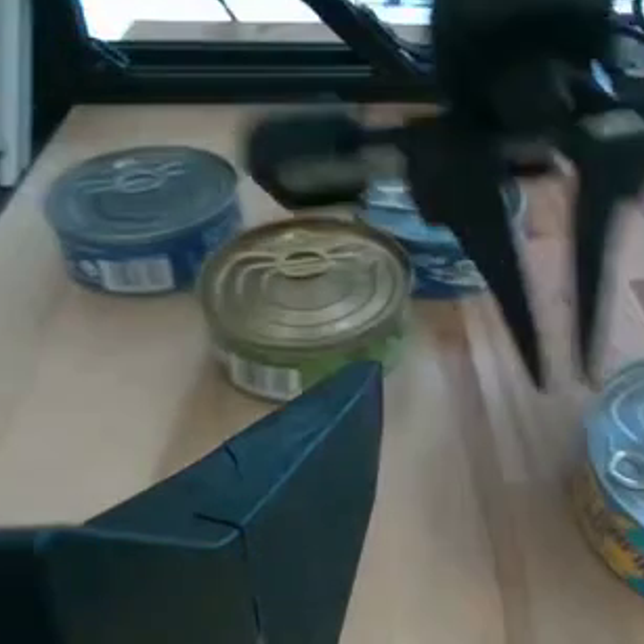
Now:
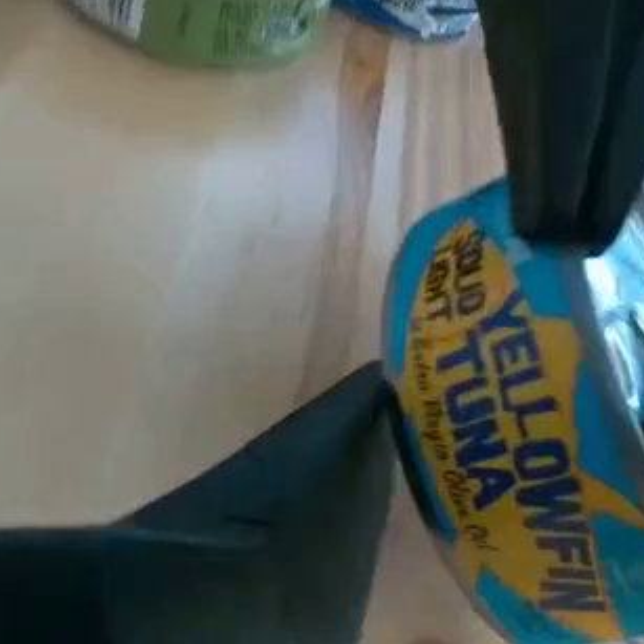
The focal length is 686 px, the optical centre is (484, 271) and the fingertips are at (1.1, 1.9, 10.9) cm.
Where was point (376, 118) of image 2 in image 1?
[472, 362]
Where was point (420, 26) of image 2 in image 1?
[476, 282]
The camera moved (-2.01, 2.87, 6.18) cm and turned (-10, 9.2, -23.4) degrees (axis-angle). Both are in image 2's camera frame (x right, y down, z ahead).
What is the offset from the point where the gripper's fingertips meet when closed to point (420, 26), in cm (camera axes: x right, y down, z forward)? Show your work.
Match in image 1: (476, 282)
Lens distortion: small
Corrected for the turn = (476, 282) rotated by (10, -9.2, 23.4) degrees = (388, 137)
Disparity in y = 137 − 26 = 111 px
Pixels from centre = 137 − 271 = -134 px
Depth = (focal length × move down − pixels from centre × move ahead) ÷ disparity = (686 × 2.87 − (-134) × 6.18) ÷ 111 = (1968.82 − (-828.12)) ÷ 111 = 2796.94 ÷ 111 = 25.2 cm
Right of the camera = (x − centre x) × depth ÷ focal length = (420 − 484) × 25.2 ÷ 686 = -2.4 cm
Down from the camera = (y − centre y) × depth ÷ focal length = (26 − 271) × 25.2 ÷ 686 = -9.0 cm
Offset = (right, down, depth) − fingertips = (-2.4, -9.0, 25.2) − (1.1, 1.9, 10.9) = (-3.5, -10.9, 14.3) cm
Between the fingers? no
